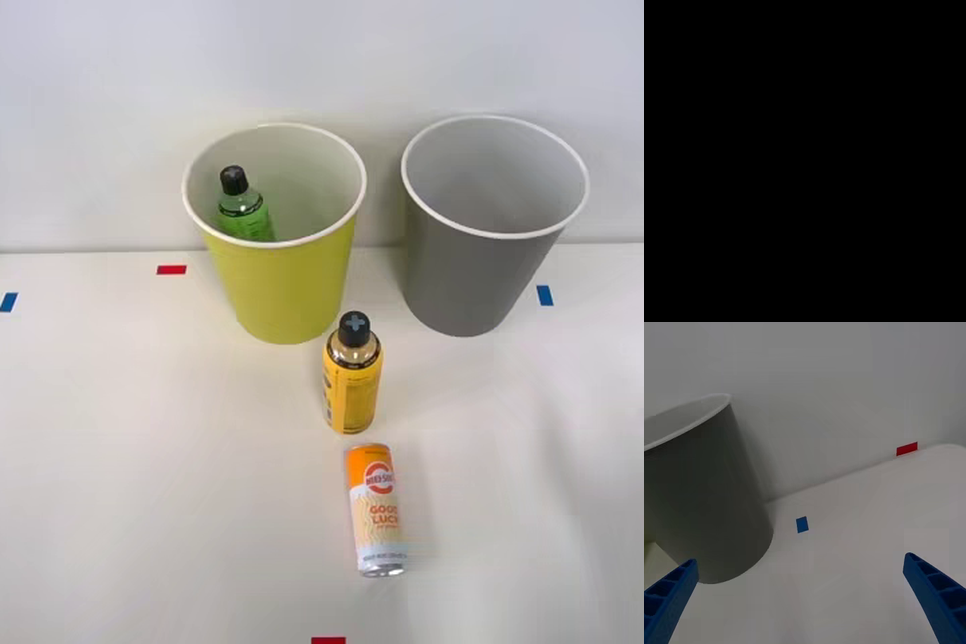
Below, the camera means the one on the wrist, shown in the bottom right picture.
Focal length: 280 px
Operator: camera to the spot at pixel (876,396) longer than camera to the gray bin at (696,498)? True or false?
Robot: true
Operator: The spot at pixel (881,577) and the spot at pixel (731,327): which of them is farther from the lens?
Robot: For the spot at pixel (881,577) versus the spot at pixel (731,327), the deeper object is the spot at pixel (731,327).
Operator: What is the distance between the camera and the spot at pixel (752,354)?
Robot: The spot at pixel (752,354) sits 422 millimetres from the camera.
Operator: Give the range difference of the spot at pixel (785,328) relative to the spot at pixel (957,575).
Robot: Measured from the camera, the spot at pixel (785,328) sits behind the spot at pixel (957,575) by 99 millimetres.
